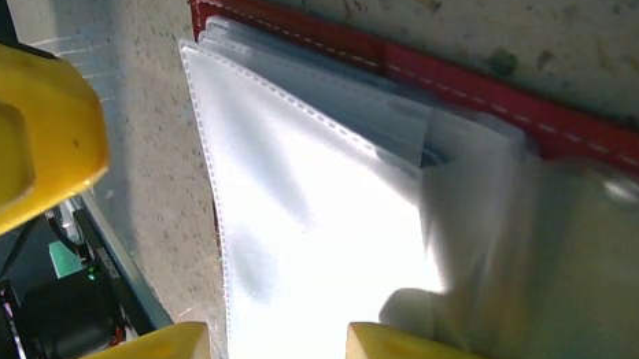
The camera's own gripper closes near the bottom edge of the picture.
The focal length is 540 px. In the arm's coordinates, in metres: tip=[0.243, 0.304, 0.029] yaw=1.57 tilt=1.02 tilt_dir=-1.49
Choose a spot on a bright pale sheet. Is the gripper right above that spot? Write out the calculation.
Bright pale sheet: at (310, 213)
Going straight down, the gripper lands at: (351, 311)
Error right in the image: about -0.011 m
Error up in the image: about 0.017 m
Image right, in the arm's axes = (cos(yaw), sin(yaw)) = (cos(1.57), sin(1.57)) = (0.001, 1.000)
Image up, in the arm's axes = (-sin(yaw), cos(yaw)) = (-1.000, 0.001)
Move = error right * image right + error up * image up = -0.011 * (0.001, 1.000) + 0.017 * (-1.000, 0.001) = (-0.017, -0.011) m
Goal = tip + move = (0.243, 0.304) + (-0.017, -0.011) = (0.226, 0.293) m
Length of the move = sqrt((-0.017)^2 + (-0.011)^2) = 0.02025 m
Lined up (within 0.02 m)? 0.02025 >= 0.02, so no
